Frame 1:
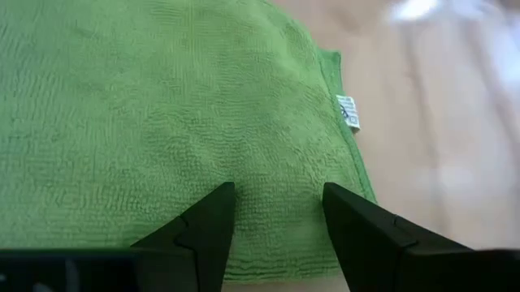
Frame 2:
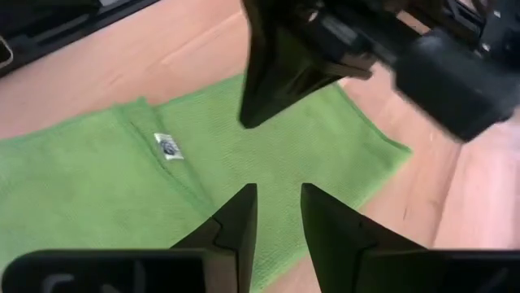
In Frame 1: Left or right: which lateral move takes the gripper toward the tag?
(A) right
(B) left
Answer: A
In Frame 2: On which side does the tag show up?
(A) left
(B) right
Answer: A
